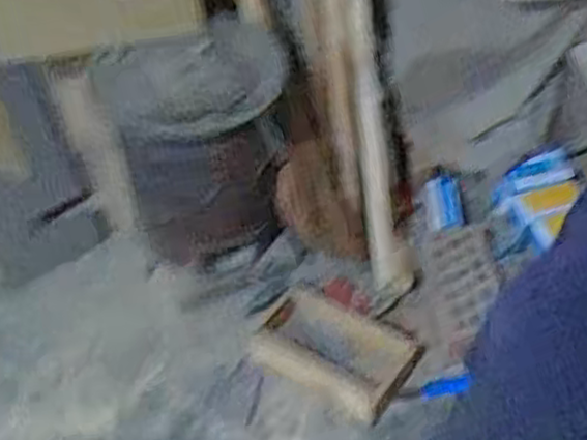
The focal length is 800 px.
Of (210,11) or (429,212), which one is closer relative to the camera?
(210,11)

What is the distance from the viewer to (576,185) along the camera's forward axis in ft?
4.983

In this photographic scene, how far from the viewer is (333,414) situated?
1244 millimetres

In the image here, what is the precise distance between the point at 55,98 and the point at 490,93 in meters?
0.735

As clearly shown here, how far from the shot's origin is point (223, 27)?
1.253m

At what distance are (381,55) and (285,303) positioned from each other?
0.464 m

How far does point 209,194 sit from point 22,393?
1.474ft

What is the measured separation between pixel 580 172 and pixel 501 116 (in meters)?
0.222

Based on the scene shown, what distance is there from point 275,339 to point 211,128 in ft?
1.220

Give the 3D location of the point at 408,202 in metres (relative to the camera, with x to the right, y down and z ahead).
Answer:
(0.228, -0.035, 1.573)

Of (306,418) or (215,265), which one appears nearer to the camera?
(306,418)

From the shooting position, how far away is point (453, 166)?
1557 millimetres

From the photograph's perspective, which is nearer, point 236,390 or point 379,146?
point 236,390

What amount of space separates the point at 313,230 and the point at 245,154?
27.4cm

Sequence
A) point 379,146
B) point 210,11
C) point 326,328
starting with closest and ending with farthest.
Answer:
point 210,11
point 326,328
point 379,146

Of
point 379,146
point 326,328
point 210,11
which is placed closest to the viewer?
point 210,11

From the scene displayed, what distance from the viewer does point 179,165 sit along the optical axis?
126.7cm

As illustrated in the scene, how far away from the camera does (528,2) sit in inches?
52.75

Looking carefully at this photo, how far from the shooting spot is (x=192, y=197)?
1.319 metres

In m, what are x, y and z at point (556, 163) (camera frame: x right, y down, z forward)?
(0.501, -0.109, 1.502)

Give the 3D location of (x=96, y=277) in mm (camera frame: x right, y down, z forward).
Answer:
(-358, 106, 1476)

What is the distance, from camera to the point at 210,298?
56.99 inches

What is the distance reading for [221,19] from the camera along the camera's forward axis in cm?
123.3
